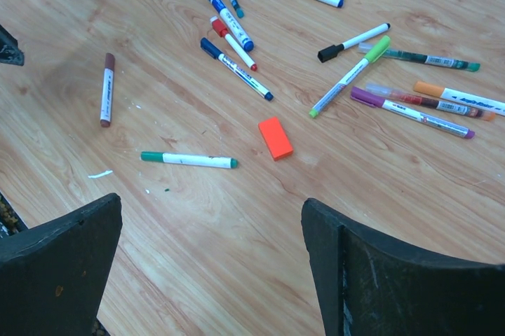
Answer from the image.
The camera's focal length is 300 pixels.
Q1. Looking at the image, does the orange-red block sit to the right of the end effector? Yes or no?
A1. yes

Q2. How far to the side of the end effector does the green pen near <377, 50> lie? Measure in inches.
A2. right 7.8

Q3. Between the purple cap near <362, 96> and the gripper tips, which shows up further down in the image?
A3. the gripper tips

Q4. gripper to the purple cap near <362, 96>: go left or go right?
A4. right

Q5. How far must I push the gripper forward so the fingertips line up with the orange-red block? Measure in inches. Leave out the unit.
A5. 6.6

